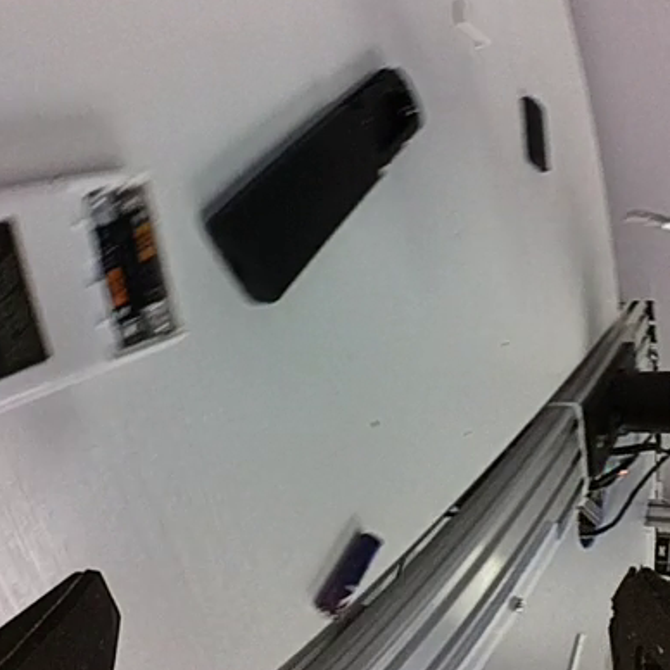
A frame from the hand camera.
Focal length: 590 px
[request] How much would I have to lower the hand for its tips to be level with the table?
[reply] 10.5 centimeters
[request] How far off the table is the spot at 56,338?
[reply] 1.8 centimeters
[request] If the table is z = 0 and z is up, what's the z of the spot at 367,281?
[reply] 0.0 centimeters
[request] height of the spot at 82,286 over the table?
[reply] 1.7 centimeters
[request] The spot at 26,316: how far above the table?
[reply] 1.8 centimeters
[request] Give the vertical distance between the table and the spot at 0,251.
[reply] 1.8 centimeters
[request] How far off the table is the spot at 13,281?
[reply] 1.8 centimeters
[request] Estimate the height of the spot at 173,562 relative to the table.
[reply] 0.0 centimeters
